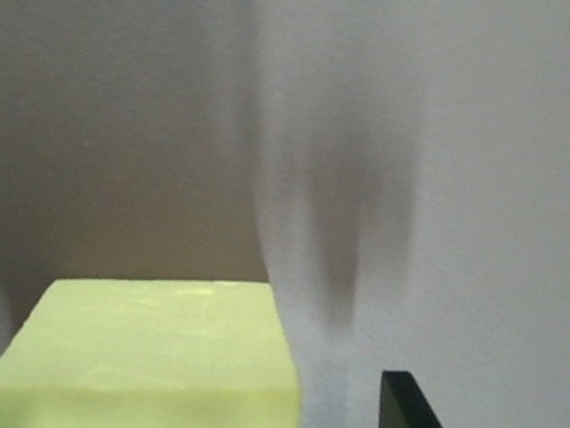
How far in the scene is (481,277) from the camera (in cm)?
18.1

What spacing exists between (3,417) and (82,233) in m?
0.063

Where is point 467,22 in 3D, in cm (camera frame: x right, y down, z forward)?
(4.9, -5.2, 16.2)

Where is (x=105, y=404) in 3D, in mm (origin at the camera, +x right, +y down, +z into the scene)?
(-33, 34, 108)

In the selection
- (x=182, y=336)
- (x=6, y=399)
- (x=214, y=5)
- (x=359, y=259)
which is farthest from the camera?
(x=359, y=259)

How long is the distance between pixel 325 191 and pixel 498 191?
0.050 metres

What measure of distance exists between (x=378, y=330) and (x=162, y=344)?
0.076 m

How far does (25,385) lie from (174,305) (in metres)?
0.047

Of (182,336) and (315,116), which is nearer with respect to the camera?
(182,336)

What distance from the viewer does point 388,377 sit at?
0.149m

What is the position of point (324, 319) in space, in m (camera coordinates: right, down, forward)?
(0.011, 0.030, 0.177)

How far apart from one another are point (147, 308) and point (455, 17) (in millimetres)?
111

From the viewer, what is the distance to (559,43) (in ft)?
0.549

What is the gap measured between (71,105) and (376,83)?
0.269ft

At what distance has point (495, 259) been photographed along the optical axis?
7.09 inches

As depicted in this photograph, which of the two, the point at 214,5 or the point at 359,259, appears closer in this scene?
the point at 214,5

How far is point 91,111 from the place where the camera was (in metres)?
0.154

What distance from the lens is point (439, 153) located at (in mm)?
170

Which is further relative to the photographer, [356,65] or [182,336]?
[356,65]

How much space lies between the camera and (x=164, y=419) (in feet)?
0.361

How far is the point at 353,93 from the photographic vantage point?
162mm

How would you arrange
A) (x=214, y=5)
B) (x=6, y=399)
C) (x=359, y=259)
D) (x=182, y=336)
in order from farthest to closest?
1. (x=359, y=259)
2. (x=214, y=5)
3. (x=182, y=336)
4. (x=6, y=399)

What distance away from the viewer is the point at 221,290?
0.162 meters
